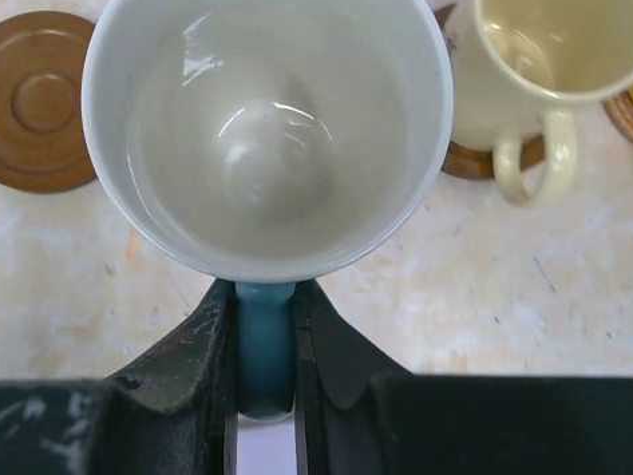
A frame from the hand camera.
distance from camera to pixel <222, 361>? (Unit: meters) 0.085 m
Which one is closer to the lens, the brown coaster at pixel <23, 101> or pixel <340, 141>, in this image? pixel <340, 141>
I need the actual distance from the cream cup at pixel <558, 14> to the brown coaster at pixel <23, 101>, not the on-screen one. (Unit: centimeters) 30.1 cm
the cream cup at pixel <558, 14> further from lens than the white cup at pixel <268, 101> yes
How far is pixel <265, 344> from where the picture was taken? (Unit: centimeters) 11.8 cm
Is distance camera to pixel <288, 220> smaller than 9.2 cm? no
